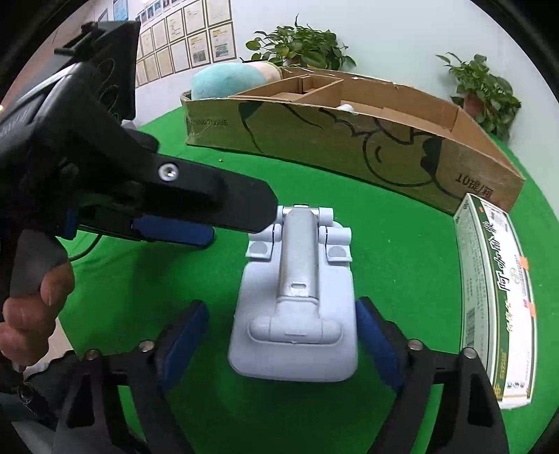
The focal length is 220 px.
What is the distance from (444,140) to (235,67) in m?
0.269

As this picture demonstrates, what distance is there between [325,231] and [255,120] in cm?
15.8

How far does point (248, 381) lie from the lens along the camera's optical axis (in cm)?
10.1

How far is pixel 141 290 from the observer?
14.1 centimetres

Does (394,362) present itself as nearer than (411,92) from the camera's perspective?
Yes

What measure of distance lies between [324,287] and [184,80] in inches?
91.43

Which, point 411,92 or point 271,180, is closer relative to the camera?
point 271,180

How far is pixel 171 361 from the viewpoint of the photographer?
0.065 meters

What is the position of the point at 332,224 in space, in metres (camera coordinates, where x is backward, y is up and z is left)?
(-0.139, 0.011, -0.036)

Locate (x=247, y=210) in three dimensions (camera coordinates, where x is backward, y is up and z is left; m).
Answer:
(-0.073, 0.011, 0.010)

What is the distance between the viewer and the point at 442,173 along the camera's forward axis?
152 mm

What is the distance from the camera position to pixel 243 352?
0.095 m

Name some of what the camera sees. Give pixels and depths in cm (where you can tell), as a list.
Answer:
- teal plush (223,81): 21.3 cm
- green-and-white carton (496,296)
- green tabletop (402,262): 14.4 cm
- pale lilac folding phone stand (297,314): 10.0 cm

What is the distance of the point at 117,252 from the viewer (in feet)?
0.546

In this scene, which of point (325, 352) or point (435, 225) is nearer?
point (325, 352)

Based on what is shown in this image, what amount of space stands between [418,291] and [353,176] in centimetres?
13.6

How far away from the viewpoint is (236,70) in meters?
0.216

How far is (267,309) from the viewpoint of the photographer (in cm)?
10.9
